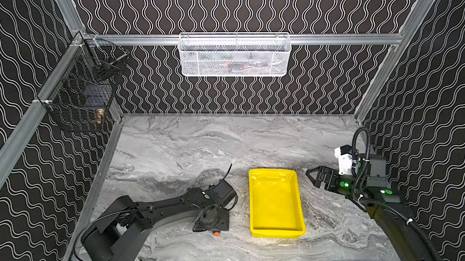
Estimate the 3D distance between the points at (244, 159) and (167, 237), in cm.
42.8
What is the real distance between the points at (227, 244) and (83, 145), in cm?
65.9
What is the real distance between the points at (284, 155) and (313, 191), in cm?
19.9
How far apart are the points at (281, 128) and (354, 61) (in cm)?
40.8
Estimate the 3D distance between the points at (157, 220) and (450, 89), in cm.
89.0
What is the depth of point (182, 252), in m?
0.838
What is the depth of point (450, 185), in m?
0.738
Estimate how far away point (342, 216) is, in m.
0.915
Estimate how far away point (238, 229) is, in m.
0.881
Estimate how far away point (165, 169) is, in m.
1.043
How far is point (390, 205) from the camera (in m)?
0.551
